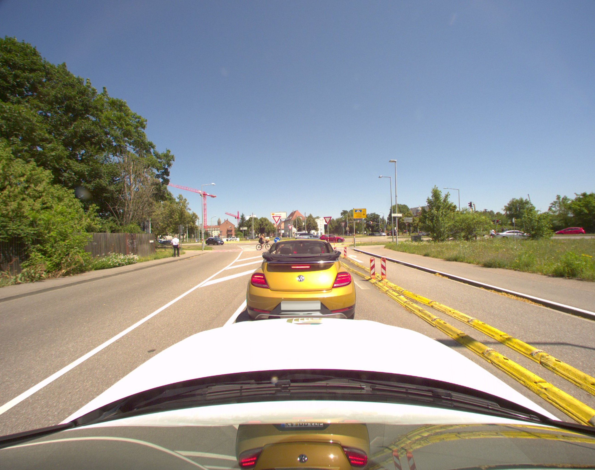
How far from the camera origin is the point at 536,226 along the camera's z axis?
911 inches

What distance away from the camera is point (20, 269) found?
9002mm

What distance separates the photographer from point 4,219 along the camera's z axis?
10273 mm

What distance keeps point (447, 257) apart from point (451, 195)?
1544cm

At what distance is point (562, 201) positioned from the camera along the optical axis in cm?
4627

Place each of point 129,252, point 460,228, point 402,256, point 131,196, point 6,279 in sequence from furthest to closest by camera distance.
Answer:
point 460,228 → point 131,196 → point 129,252 → point 402,256 → point 6,279

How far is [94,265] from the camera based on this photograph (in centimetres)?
1172

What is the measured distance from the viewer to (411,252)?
14815mm

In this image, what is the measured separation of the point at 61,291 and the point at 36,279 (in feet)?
10.6

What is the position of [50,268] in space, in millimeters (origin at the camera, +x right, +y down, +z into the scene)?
(-10868, 1485, 9641)

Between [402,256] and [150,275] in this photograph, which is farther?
[402,256]

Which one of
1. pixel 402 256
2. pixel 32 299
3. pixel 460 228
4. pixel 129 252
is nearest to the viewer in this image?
pixel 32 299

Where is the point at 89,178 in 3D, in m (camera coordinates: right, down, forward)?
(-14.65, -3.78, 15.38)

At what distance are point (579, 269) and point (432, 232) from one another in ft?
61.7

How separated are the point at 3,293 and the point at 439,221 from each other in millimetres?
28436

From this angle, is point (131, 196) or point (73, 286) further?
point (131, 196)

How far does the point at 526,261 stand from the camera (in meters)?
7.69

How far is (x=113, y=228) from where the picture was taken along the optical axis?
1722cm

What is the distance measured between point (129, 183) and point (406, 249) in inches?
869

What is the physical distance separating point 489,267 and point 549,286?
3219mm

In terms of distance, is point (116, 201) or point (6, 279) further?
point (116, 201)

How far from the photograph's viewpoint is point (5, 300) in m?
6.38

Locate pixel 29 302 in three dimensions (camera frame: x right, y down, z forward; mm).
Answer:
(-7340, 1838, 6004)
